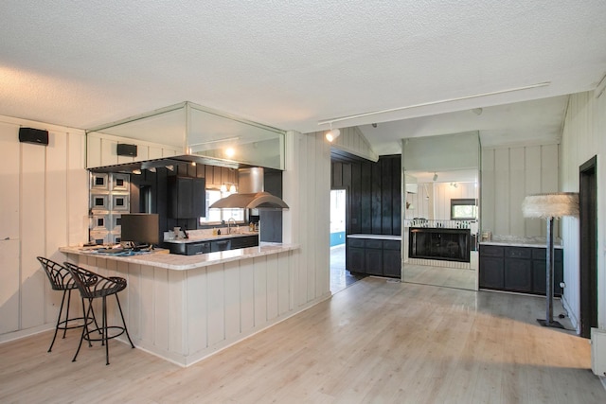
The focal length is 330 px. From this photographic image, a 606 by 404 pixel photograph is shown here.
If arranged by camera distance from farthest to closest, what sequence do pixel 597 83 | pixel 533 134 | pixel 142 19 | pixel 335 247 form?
1. pixel 335 247
2. pixel 533 134
3. pixel 597 83
4. pixel 142 19

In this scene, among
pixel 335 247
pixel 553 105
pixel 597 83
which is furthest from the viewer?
pixel 335 247

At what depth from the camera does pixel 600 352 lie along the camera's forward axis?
2.66 metres

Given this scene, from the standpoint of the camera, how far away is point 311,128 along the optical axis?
171 inches

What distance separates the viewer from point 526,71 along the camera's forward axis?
97.9 inches

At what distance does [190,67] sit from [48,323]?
11.9 ft

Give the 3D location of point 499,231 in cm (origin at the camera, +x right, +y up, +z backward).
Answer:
(376, -56, -626)

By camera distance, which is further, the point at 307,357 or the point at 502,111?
the point at 502,111

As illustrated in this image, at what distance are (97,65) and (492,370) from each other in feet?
13.3

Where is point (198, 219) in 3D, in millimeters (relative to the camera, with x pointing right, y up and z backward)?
(-2051, -334, -6422)

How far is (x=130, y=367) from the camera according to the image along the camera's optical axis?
9.71 ft

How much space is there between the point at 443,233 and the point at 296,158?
11.2 feet

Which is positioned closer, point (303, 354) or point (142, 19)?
point (142, 19)

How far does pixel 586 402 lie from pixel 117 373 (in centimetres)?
373

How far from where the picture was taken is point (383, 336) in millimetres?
3658

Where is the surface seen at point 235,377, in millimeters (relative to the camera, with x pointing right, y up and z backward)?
(-574, -1492, -2775)

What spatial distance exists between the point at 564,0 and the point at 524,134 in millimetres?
4668

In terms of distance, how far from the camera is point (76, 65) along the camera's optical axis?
2.37 meters

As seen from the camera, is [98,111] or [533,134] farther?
[533,134]

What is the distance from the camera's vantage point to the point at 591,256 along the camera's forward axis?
3.40 meters

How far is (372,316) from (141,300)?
9.20 ft

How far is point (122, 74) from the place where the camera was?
2531mm

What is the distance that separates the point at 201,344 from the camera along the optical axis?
124 inches
